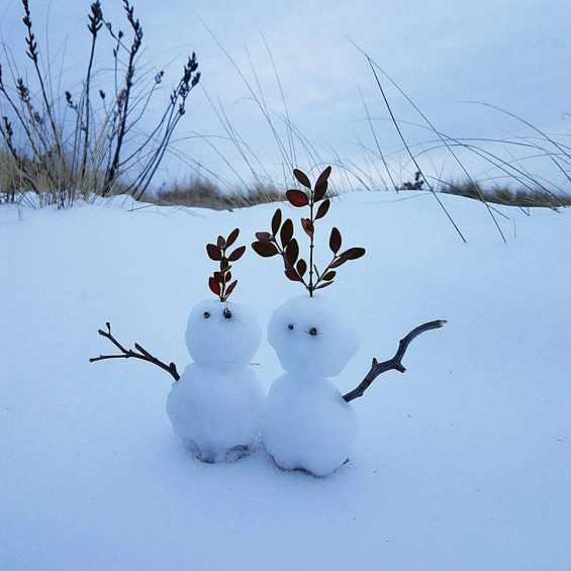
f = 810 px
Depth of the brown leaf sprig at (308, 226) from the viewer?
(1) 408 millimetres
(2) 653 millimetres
2
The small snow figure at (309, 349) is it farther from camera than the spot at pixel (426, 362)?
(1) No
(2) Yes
1
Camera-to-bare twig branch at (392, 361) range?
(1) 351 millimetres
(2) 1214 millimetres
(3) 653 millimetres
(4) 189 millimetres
3
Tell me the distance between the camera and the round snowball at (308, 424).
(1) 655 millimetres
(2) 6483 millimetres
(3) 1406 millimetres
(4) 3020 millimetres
1
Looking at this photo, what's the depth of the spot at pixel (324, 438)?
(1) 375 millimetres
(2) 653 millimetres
2
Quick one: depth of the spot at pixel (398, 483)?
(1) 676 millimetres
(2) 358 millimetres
1
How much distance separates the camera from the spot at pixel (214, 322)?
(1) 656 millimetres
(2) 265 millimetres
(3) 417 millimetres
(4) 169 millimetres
1
